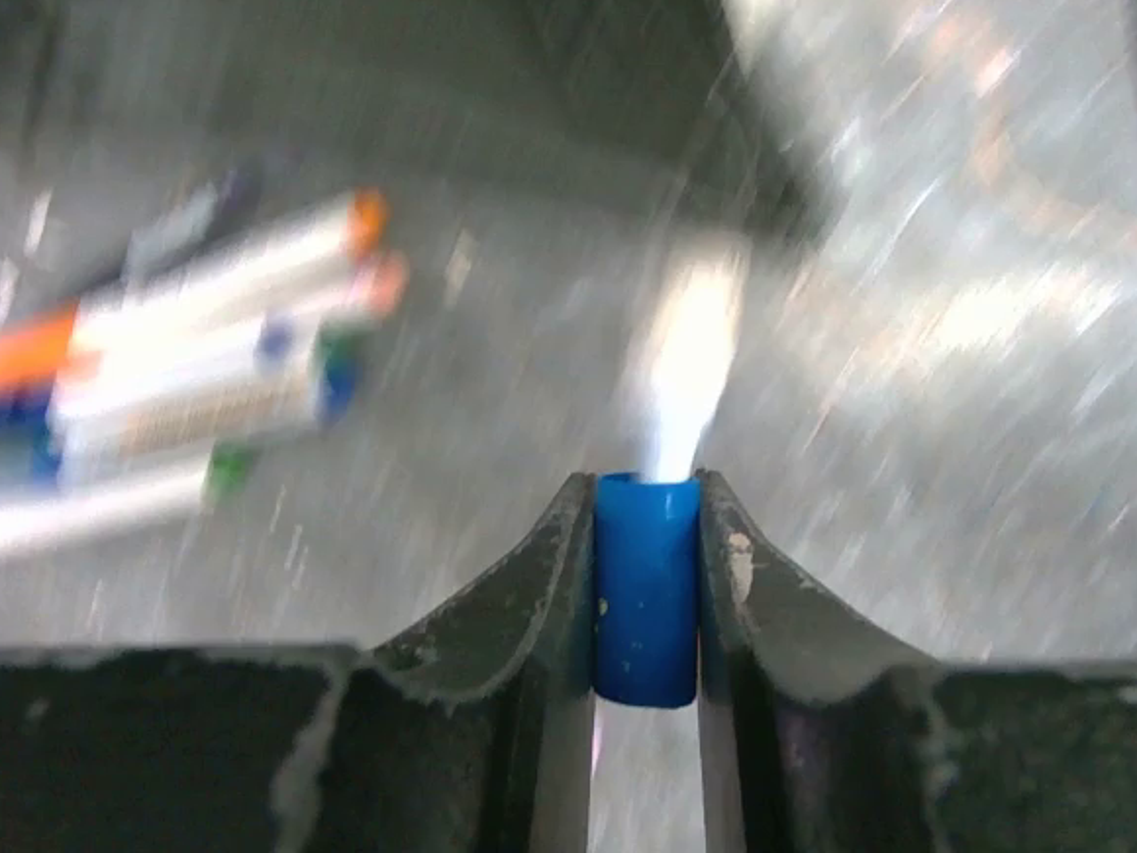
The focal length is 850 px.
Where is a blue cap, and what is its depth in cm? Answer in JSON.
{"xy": [642, 510], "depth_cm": 12.2}
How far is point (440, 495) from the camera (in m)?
0.27
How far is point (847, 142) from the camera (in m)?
0.25
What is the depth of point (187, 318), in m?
0.24
